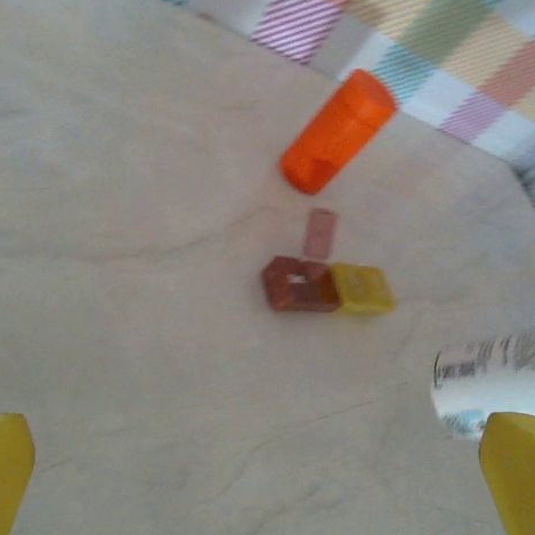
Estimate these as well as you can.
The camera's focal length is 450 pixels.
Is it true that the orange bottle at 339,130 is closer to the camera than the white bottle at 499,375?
No.
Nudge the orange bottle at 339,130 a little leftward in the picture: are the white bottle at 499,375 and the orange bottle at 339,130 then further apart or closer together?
Further apart.
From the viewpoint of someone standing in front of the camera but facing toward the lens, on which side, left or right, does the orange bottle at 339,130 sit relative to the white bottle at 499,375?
Right.
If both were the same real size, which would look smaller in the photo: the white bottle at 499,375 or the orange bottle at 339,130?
The orange bottle.
